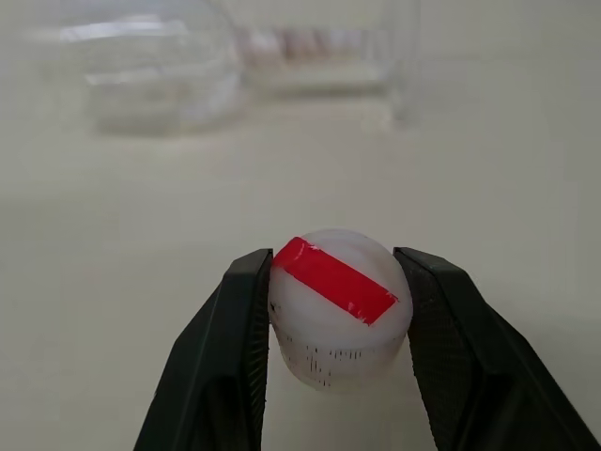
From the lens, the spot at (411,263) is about 3.4 inches away.
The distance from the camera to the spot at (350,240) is 3.5 inches.
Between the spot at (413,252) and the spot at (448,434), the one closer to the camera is the spot at (448,434).
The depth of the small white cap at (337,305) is 3.0 inches.
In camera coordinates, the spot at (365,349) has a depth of 3.0 inches.
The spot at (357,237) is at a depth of 3.6 inches.
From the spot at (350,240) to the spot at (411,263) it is 0.6 inches.
